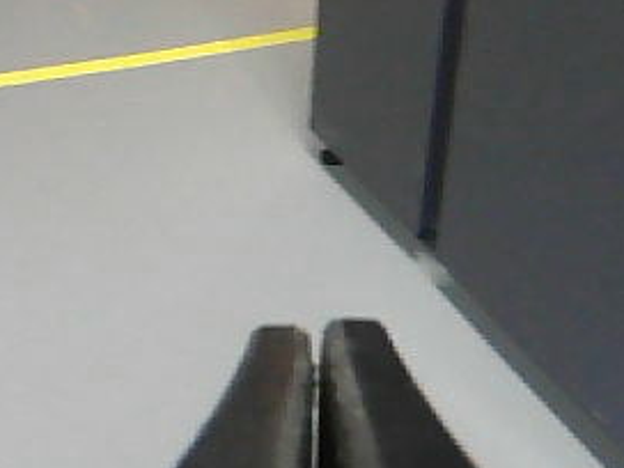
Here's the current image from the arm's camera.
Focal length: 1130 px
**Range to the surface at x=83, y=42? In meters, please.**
About 2.330 meters.

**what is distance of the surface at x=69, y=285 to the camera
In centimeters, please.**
Its depth is about 164.4 centimeters.

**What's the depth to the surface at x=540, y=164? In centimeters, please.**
Maybe 138.2 centimeters.

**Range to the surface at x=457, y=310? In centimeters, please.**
I'd say 163.9 centimeters.

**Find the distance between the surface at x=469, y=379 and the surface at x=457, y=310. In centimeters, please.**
It comes to 14.3 centimeters.

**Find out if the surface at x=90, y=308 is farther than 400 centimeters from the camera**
nope

